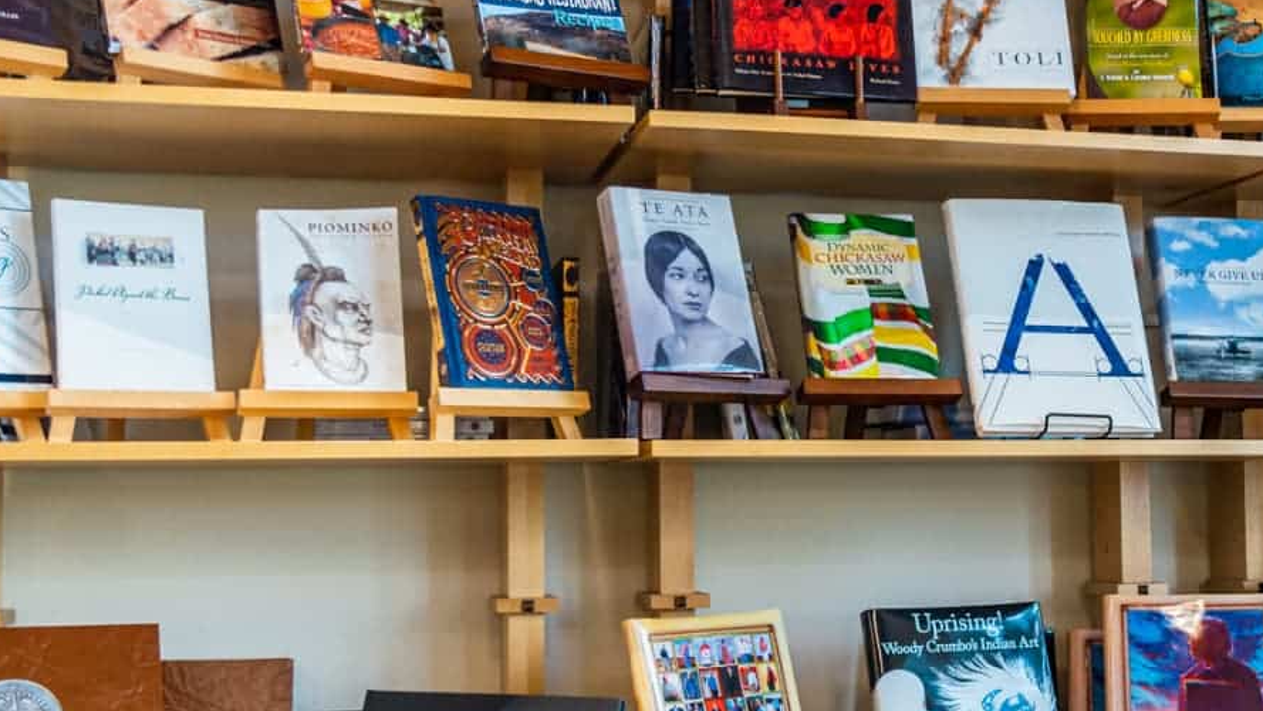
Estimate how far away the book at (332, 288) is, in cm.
213.7
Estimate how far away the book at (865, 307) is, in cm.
235.0
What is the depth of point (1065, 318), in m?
2.375
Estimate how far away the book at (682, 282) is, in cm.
222.3
